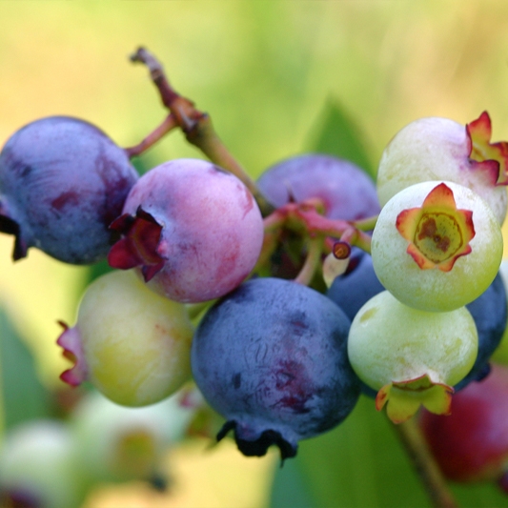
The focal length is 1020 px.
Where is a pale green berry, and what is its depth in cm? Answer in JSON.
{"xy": [129, 341], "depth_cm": 9.4}
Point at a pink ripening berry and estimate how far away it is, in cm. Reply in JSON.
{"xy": [190, 230], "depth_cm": 8.6}
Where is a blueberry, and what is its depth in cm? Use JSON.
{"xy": [275, 365], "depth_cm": 8.7}
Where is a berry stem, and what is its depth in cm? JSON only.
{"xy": [197, 126], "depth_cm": 9.7}
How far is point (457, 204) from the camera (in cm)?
7.8
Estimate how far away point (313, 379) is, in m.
0.087
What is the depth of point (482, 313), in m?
0.094
